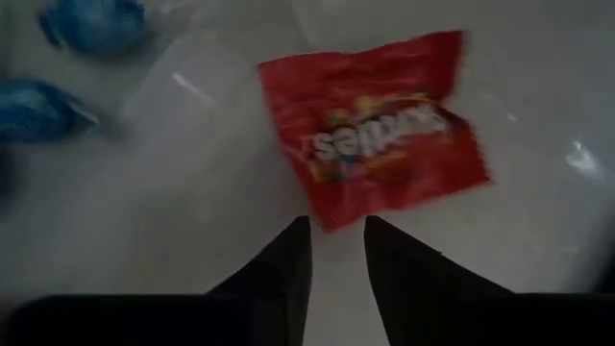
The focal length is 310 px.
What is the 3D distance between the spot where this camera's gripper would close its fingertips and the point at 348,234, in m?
0.028

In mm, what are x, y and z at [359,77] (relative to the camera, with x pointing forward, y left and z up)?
(117, -19, 37)

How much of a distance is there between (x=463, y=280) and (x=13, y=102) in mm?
133

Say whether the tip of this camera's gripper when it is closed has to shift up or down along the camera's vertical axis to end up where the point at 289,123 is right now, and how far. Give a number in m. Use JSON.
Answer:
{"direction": "up", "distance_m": 0.038}

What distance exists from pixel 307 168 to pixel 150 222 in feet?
0.211

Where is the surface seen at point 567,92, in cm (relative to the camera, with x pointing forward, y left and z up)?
(15.4, -12.8, 4.1)

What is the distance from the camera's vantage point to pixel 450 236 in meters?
0.144

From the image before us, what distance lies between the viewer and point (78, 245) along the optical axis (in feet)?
0.381

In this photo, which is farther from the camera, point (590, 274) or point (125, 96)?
point (590, 274)

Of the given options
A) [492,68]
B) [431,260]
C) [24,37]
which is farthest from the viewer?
[492,68]

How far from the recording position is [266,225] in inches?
5.07

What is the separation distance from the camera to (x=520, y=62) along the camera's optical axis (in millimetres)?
148

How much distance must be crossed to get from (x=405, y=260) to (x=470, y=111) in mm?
102

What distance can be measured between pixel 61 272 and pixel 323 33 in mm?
138

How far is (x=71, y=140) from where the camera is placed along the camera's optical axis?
0.114 metres

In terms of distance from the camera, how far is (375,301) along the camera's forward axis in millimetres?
138

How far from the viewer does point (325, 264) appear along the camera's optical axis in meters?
0.134

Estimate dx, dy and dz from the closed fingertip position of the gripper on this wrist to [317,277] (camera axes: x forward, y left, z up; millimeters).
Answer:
(24, 7, -25)

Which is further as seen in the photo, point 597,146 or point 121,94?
point 597,146

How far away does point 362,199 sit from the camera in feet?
0.389

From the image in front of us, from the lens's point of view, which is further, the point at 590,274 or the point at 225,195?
the point at 590,274

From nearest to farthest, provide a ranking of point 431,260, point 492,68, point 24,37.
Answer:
point 431,260
point 24,37
point 492,68

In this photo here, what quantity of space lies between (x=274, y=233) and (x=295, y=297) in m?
0.064

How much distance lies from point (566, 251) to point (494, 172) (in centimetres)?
5.9

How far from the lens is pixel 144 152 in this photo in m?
0.119

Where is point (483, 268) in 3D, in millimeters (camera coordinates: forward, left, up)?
(148, -83, -45)

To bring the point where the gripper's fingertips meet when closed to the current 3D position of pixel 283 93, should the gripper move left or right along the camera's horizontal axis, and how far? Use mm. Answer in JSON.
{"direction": "left", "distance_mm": 20}
